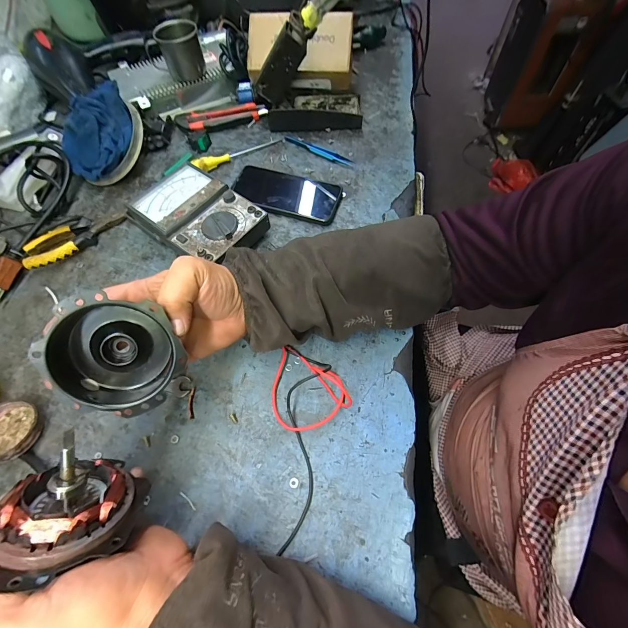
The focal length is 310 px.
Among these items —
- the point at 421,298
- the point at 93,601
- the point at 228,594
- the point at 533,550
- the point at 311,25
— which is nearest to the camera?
the point at 93,601

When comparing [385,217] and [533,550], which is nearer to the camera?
[533,550]

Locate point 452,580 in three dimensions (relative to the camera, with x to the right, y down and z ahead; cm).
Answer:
(21.6, 41.6, 48.7)

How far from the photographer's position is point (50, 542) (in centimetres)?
18.7

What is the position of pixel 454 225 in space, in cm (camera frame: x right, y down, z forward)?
(14.5, -9.1, 32.3)

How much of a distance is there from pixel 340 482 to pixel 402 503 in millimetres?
60

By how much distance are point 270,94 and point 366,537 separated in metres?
0.619

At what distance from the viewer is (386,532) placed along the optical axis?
0.285 meters

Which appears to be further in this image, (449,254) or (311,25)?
(311,25)

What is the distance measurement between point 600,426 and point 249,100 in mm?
665

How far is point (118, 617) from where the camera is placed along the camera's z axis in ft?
0.584

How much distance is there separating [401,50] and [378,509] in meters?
0.880

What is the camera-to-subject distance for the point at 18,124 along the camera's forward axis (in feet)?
1.785

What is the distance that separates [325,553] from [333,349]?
0.194 m

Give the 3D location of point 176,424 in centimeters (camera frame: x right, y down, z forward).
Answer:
(-14.8, 11.9, 33.6)

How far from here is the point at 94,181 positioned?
486 mm

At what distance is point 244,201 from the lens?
0.420 m

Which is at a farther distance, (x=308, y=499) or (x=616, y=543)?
(x=308, y=499)

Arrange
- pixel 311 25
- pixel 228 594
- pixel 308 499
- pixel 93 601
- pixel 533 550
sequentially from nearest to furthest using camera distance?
pixel 93 601 → pixel 228 594 → pixel 533 550 → pixel 308 499 → pixel 311 25

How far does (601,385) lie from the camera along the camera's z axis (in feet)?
0.686

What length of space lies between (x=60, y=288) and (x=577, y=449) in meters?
0.576

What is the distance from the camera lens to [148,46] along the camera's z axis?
19.84 inches

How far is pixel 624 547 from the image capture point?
0.582ft
